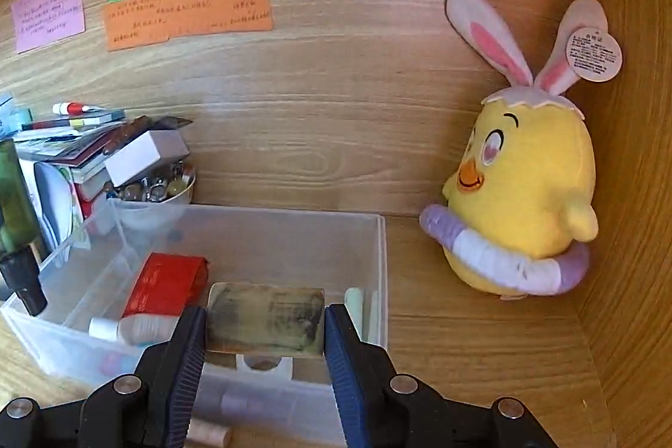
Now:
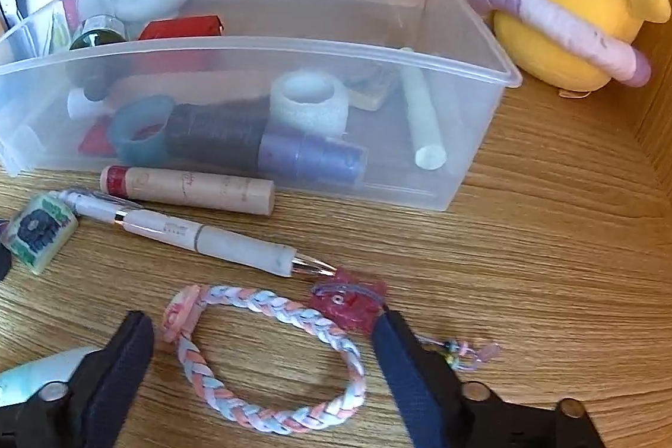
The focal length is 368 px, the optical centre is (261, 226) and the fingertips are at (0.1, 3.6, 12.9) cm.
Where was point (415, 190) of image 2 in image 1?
[330, 429]
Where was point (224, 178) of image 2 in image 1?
[197, 421]
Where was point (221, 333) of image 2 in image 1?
out of view
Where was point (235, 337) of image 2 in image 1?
out of view
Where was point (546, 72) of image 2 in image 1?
[483, 288]
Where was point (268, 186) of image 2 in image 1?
[225, 431]
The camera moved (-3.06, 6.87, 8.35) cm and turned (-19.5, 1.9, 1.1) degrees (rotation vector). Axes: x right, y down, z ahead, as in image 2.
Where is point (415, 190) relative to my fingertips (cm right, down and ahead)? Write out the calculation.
In image 1: (330, 429)
Lens distortion: large, but it mostly cancels out here
With the camera's turn undone = (330, 429) rotated by (19.5, -1.9, -1.1) degrees = (313, 285)
Disparity in x = 313 - 415 = -102 px
Pixels from centre = 313 - 261 = 52 px
Depth = (focal length * move right - pixels from centre * move ahead) / disparity = (368 * (-3.06) - 52 * 8.35) / (-102) = (-1126.08 - 434.2) / (-102) = -1560.28 / (-102) = 15.3 cm
Right of the camera ~ 6.8 cm
Down from the camera ~ -1.6 cm
Offset = (right, down, depth) - fingertips = (6.8, -1.6, 15.3) - (0.1, 3.6, 12.9) = (6.7, -5.2, 2.4) cm
If I closed now, would that point be between the fingertips? no
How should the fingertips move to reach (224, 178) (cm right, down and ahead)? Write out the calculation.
In image 1: (197, 421)
Lens distortion: too large to triangulate
Depth ~ 15.4 cm
Right of the camera = (x - centre x) * depth / focal length = (224 - 261) * 15.4 / 368 = -1.5 cm
Down from the camera = (y - centre y) * depth / focal length = (178 - 226) * 15.4 / 368 = -2.0 cm
Offset = (right, down, depth) - fingertips = (-1.5, -2.0, 15.4) - (0.1, 3.6, 12.9) = (-1.6, -5.6, 2.5) cm
If I closed now, would that point be between the fingertips? no
